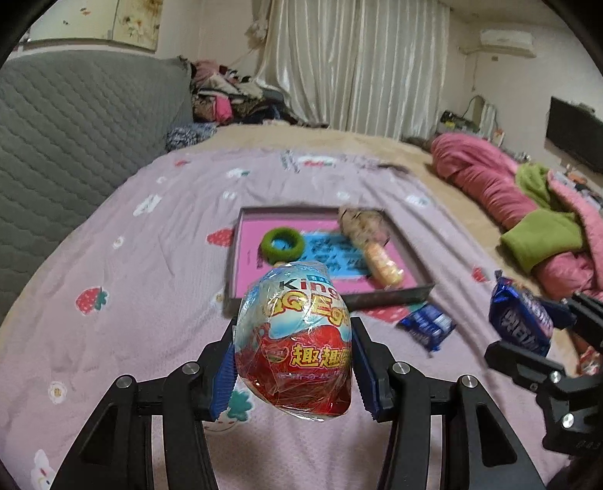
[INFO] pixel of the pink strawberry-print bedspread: x=129, y=266
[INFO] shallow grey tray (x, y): x=414, y=295
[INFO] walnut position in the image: no walnut in this image
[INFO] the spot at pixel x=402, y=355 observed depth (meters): 0.251
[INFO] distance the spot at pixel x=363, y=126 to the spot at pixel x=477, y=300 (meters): 2.670
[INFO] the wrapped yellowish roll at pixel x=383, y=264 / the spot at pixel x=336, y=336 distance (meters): 0.288
